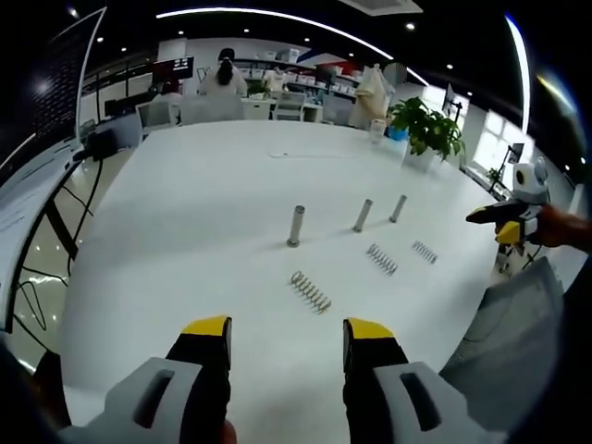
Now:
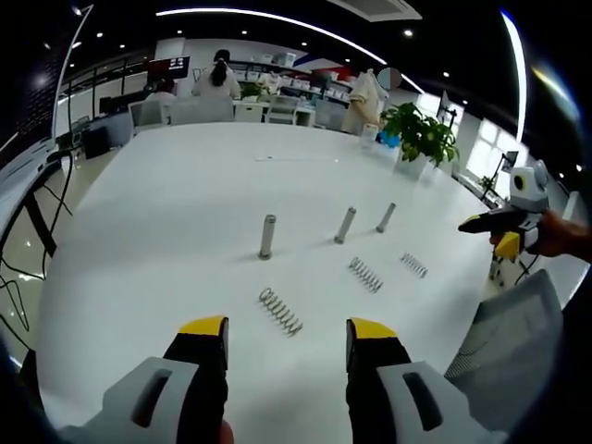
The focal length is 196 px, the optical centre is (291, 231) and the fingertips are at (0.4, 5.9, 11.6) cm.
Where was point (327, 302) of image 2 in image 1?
[350, 284]
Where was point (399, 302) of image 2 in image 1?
[411, 286]
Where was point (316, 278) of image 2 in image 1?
[339, 263]
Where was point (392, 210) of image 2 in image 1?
[403, 202]
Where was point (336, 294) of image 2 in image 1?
[357, 276]
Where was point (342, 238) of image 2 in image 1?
[360, 227]
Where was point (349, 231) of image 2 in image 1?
[366, 221]
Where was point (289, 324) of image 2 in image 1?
[318, 302]
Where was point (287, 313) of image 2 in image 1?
[316, 293]
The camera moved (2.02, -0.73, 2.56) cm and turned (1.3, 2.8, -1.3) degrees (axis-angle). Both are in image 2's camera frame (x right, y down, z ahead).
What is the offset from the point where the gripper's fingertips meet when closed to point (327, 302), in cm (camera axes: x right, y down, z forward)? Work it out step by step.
In image 1: (350, 284)
Lens distortion: too large to triangulate
Depth ≈ 20.3 cm
Right of the camera ≈ 4.0 cm
Down from the camera ≈ 7.9 cm
From the fingertips = (right, down, depth) − fingertips = (4.0, 7.9, 20.3) − (0.4, 5.9, 11.6) = (3.6, 2.0, 8.7) cm
Between the fingers? no
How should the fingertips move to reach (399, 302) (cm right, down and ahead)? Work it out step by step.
In image 1: (411, 286)
Lens distortion: too large to triangulate
Depth ≈ 21.5 cm
Right of the camera ≈ 14.1 cm
Down from the camera ≈ 9.4 cm
From the fingertips = (right, down, depth) − fingertips = (14.1, 9.4, 21.5) − (0.4, 5.9, 11.6) = (13.7, 3.5, 9.9) cm
Between the fingers? no
